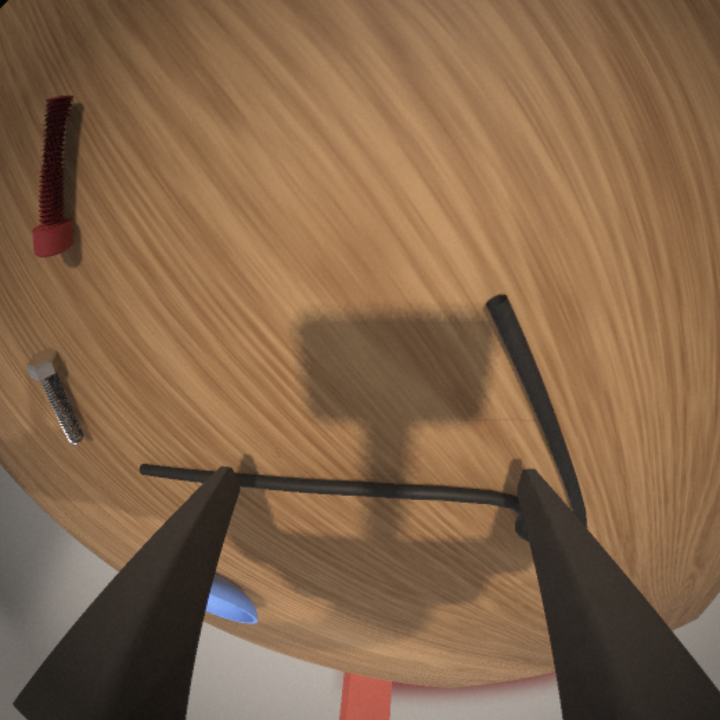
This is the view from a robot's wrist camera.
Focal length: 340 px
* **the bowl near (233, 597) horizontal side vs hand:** left
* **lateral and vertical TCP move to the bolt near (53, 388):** 14.7 cm left, 2.8 cm up
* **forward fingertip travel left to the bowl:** 0.9 cm
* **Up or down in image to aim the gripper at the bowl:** down
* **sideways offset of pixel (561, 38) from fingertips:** 4.5 cm right
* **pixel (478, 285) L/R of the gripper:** right
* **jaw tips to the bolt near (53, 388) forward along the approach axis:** 0.9 cm
